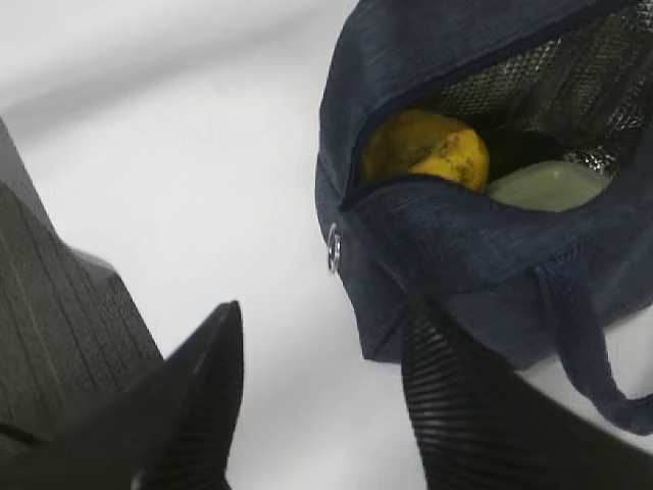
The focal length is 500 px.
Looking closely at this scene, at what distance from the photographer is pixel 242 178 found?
0.412 m

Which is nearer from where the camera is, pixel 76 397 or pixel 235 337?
pixel 235 337

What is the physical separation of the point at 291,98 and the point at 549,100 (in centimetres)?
22.1

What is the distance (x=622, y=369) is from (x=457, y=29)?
23.5 cm

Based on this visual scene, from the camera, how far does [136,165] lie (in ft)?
1.385

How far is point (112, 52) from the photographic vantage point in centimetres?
51.0

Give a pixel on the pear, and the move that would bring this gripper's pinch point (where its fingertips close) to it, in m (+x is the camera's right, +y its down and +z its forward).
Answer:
(429, 148), offset (0.055, -0.067, 0.146)

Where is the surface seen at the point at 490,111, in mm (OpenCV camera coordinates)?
(111, -79, 346)

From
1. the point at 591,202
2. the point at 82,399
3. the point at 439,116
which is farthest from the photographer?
the point at 82,399

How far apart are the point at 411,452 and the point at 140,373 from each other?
0.856 meters

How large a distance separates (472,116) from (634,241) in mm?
176

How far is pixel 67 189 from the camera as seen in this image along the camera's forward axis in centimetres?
40.9

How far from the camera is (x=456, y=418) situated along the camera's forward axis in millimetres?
84

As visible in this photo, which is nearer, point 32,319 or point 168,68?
point 168,68

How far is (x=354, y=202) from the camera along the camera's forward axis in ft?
0.654

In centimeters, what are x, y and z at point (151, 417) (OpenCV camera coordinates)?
(-2.5, 2.7, 7.2)

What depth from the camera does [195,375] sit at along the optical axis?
3.29 inches

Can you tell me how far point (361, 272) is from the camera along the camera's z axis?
0.284m
